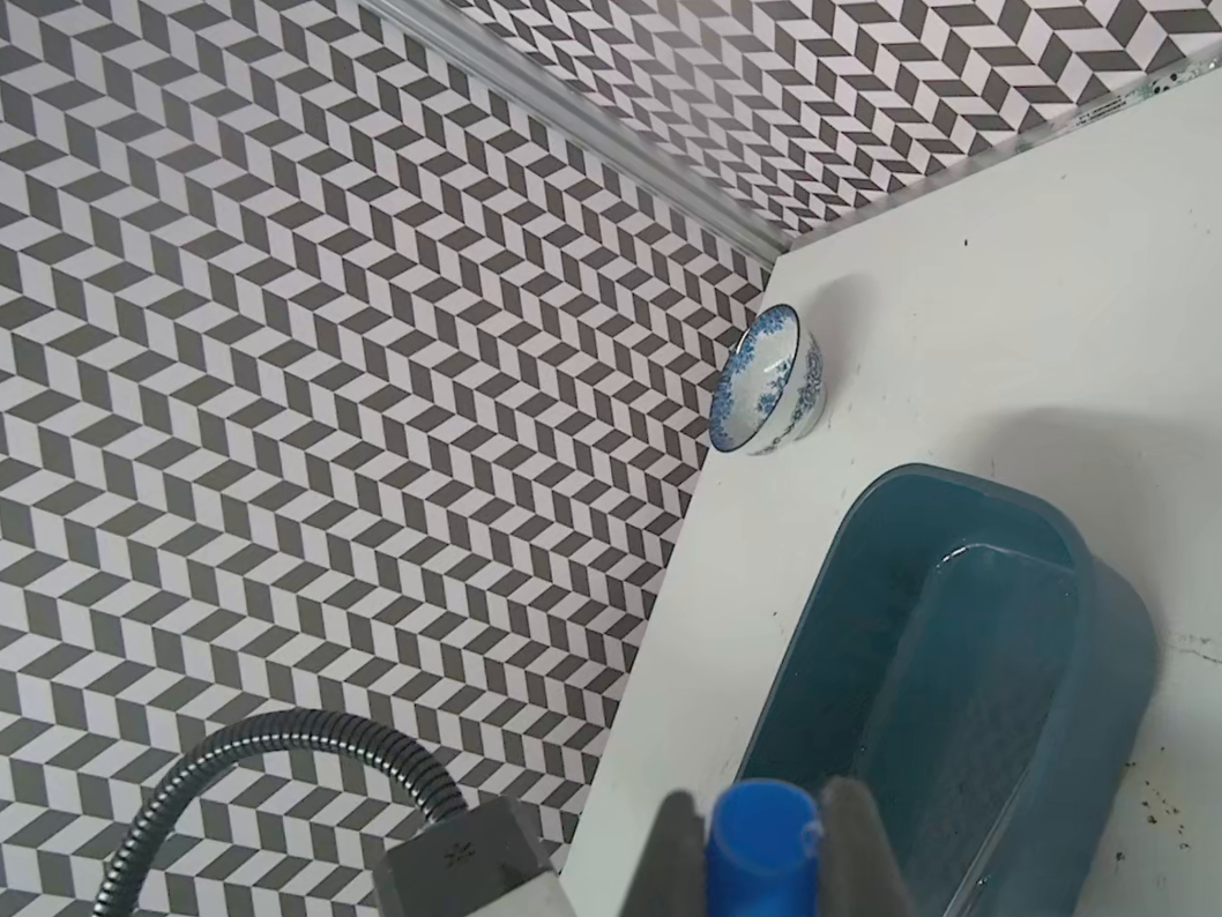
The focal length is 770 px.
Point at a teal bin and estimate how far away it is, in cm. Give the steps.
Position in the image: (961, 686)
Endpoints: (772, 688), (1109, 810)
Size in pixels = sqrt((1109 - 772)^2 + (810 - 688)^2) = 358 px
True size: about 15.7 cm
Distance = focal length * true size / size in pixels = 770 * 15.7 / 358 = 33.8 cm
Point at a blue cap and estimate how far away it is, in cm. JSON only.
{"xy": [761, 855], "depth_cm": 7.9}
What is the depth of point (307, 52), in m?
0.64
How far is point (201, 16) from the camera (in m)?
0.61
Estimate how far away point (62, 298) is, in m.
0.56
